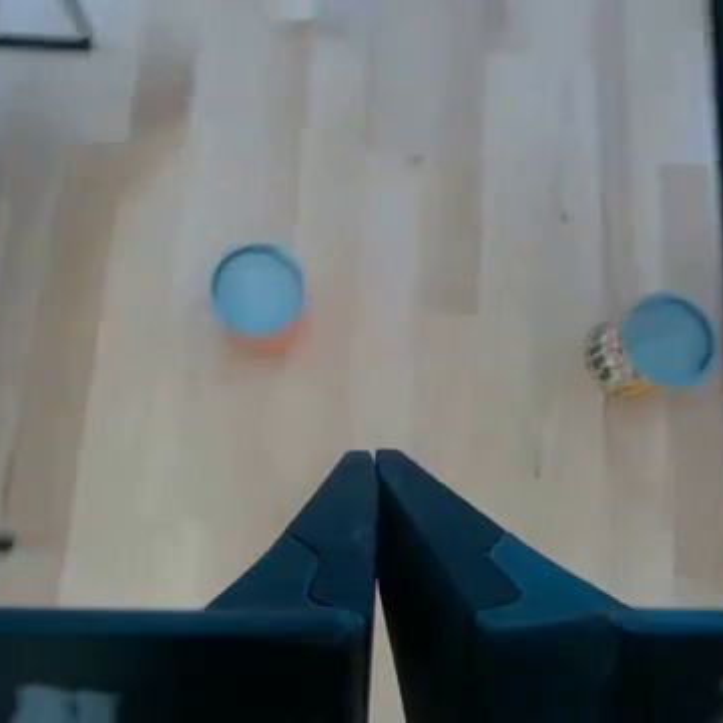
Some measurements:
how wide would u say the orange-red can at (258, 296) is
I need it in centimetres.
6.2 cm

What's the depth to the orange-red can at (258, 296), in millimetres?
440 mm

